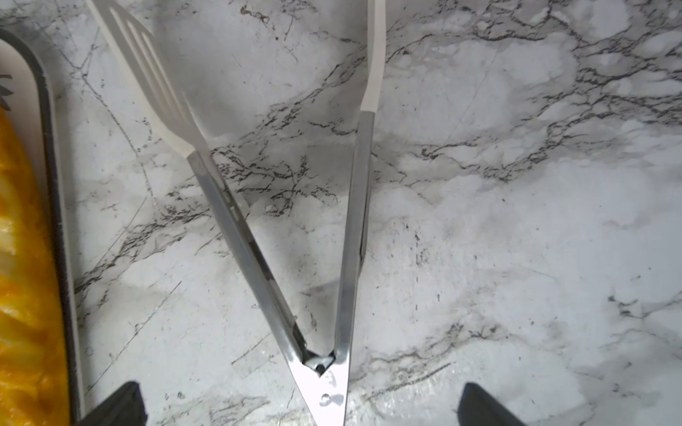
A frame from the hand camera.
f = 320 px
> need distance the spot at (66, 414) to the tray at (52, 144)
~14.8 cm
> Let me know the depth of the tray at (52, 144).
~17.3 cm
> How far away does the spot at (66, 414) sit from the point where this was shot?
~16.4 cm
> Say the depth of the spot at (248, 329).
~18.9 cm
